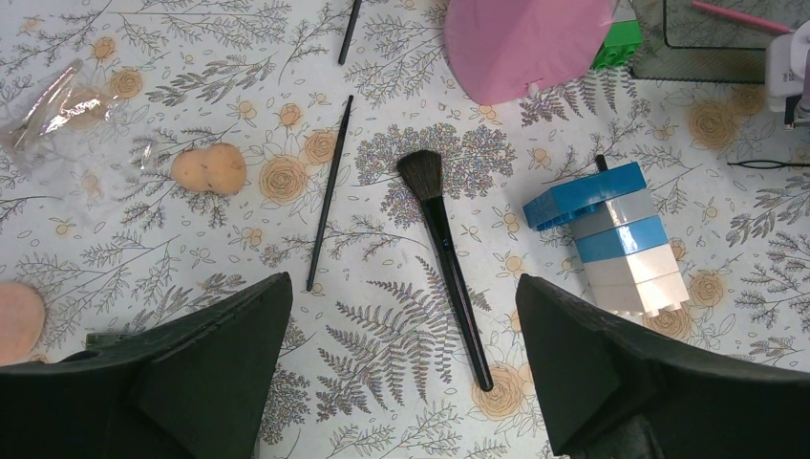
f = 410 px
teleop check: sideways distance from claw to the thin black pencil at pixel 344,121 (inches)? For the thin black pencil at pixel 344,121: 2 in left.
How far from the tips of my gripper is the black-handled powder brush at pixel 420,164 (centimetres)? Approximately 19 cm.
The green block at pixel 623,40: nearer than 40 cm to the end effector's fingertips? yes
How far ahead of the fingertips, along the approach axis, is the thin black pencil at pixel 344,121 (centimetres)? 21 cm more.
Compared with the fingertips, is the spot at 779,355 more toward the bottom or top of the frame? The spot at 779,355 is nearer the bottom of the frame than the fingertips.
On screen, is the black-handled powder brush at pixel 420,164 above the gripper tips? Yes.
